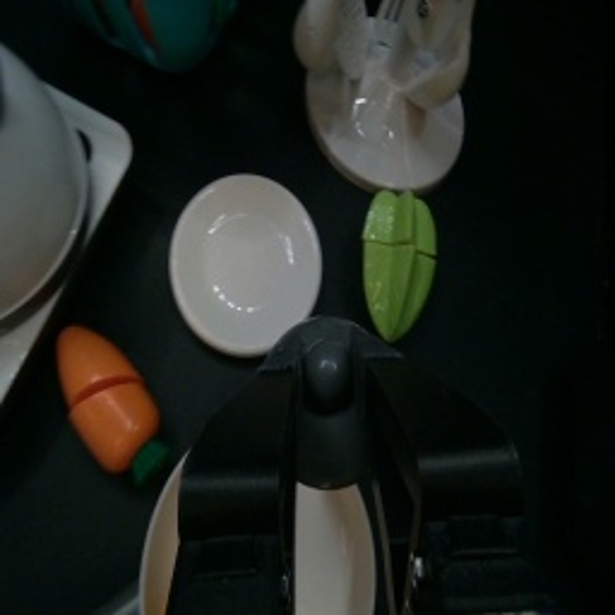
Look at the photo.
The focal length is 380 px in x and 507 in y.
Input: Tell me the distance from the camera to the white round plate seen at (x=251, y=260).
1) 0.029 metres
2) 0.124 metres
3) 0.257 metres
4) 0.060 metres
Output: 3
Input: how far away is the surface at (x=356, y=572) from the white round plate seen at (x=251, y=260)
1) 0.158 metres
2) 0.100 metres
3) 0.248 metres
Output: 1
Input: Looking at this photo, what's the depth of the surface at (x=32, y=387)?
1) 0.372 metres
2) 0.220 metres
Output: 2
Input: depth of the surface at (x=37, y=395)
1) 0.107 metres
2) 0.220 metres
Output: 2
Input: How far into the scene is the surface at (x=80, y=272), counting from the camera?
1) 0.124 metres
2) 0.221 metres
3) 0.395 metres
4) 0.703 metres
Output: 2
